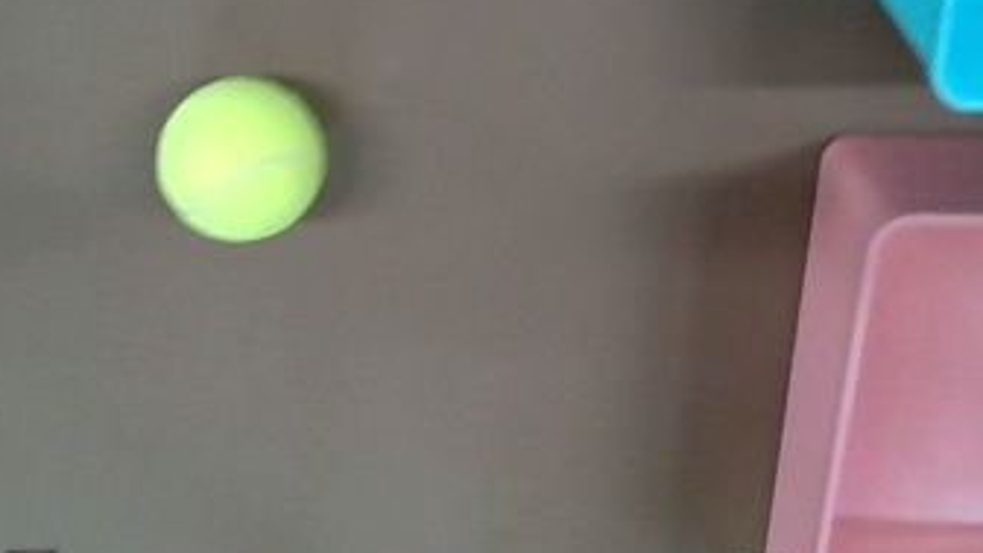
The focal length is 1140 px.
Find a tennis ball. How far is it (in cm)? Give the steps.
Pixel: (241, 162)
Opposite edges: (156, 159), (326, 159)
Size in pixels = 326 − 156 = 170 px
True size ≈ 6.7 cm
Depth = focal length × true size / size in pixels = 1140 × 6.7 / 170 = 44.9 cm
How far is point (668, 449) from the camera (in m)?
0.563
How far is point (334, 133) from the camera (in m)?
0.497
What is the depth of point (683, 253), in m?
0.519
